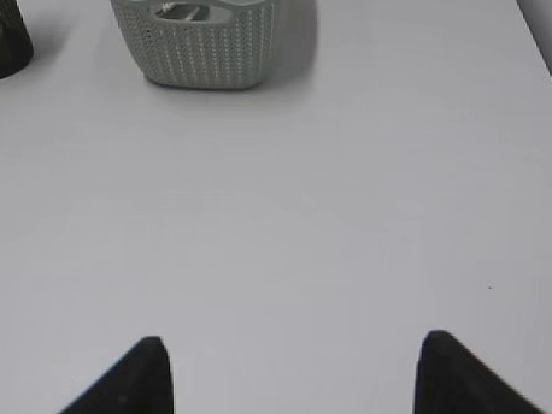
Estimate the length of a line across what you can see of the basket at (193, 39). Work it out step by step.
True size ~ 12.6 cm
Edge pixels: (124, 39), (277, 39)
Size in the image = 277 - 124 = 153 px
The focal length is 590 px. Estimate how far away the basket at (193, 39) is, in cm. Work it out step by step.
Distance = focal length * true size / size in the image = 590 * 12.6 / 153 = 48.6 cm
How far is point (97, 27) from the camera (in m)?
0.581
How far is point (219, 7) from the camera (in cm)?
47.4
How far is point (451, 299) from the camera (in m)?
0.395
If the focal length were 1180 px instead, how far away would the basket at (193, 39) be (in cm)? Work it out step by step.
Distance = focal length * true size / size in the image = 1180 * 12.6 / 153 = 97.2 cm
